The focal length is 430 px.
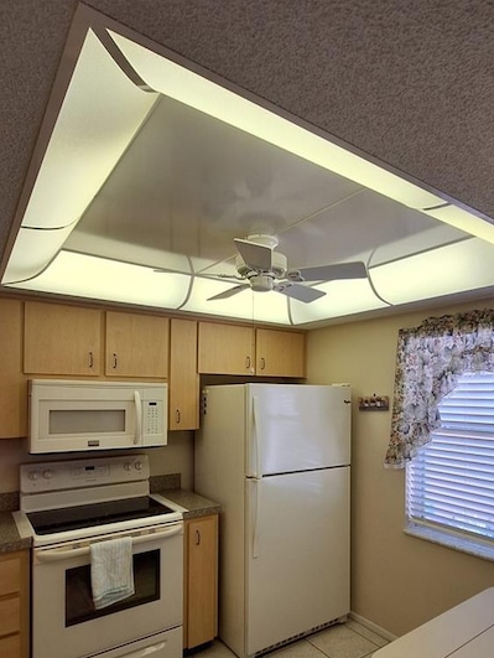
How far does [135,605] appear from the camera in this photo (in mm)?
2296

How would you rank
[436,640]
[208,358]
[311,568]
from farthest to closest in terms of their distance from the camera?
[208,358]
[311,568]
[436,640]

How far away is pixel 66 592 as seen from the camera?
2.15 m

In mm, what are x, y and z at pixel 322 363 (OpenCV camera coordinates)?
(642, 316, 3513)

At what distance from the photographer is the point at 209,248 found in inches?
91.0

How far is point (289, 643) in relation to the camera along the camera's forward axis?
2.58 metres

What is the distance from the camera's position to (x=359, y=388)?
313cm

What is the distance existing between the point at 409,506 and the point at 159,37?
2786mm

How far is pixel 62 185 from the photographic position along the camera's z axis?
4.70ft

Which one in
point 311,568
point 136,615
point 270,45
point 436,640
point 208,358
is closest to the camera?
point 270,45

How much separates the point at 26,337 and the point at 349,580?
2.75m

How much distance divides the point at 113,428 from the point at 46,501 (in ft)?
2.01

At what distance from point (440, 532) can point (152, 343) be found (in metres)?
2.26

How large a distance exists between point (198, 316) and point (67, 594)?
73.0 inches

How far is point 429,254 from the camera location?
2.39 meters

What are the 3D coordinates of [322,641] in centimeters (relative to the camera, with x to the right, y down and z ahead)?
(52, 215, 261)

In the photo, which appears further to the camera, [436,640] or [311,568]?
[311,568]

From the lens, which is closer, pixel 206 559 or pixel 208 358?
pixel 206 559

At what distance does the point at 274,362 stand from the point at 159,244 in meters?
1.52

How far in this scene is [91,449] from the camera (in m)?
2.53

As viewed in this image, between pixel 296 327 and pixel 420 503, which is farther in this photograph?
pixel 296 327

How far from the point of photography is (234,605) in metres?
2.53

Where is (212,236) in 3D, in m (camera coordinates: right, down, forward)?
(-0.15, -0.42, 2.14)
